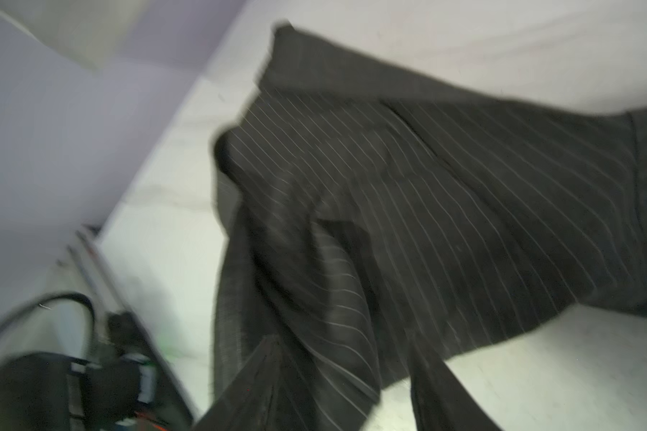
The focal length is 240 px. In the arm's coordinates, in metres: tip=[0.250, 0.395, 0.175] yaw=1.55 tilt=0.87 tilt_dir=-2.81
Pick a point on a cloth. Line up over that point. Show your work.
Cloth: at (439, 211)
Where the gripper would land: (394, 320)
Gap right in the picture ≈ 0.046 m
Gap up in the picture ≈ 0.088 m
Picture right, in the arm's axes = (cos(yaw), sin(yaw)) = (cos(1.55), sin(1.55)) = (0.021, 1.000)
Picture up, in the arm's axes = (-sin(yaw), cos(yaw)) = (-1.000, 0.021)
Move = gap right · picture right + gap up · picture up = 0.046 · (0.021, 1.000) + 0.088 · (-1.000, 0.021) = (-0.087, 0.048) m
Goal = tip + move = (0.250, 0.395) + (-0.087, 0.048) = (0.163, 0.443) m
Distance to move = √((-0.087)² + 0.048²) = 0.099 m
Lined up already (within 0.02 m)? 0.099 ≥ 0.02, so no
